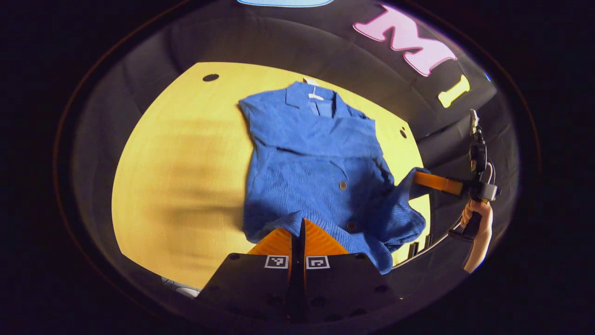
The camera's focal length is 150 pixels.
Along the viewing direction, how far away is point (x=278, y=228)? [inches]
4.8
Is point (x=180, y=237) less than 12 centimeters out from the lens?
no
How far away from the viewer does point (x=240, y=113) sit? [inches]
13.4
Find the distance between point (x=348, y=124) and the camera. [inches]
16.7
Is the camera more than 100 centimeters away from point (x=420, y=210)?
no
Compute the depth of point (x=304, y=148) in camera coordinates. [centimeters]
32.6
